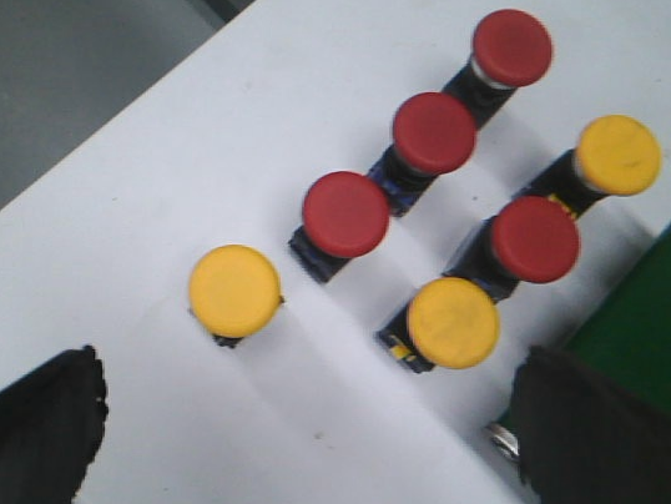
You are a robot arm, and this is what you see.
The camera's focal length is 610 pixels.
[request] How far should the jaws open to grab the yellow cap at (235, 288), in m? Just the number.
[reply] 0.036
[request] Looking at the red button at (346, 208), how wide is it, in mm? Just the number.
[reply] 36
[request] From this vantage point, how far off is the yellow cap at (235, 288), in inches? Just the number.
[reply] 9.8
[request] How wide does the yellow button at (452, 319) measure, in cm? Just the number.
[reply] 3.8
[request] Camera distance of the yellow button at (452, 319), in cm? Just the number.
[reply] 25.4
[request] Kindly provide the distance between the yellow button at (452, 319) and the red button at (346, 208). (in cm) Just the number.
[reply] 6.4
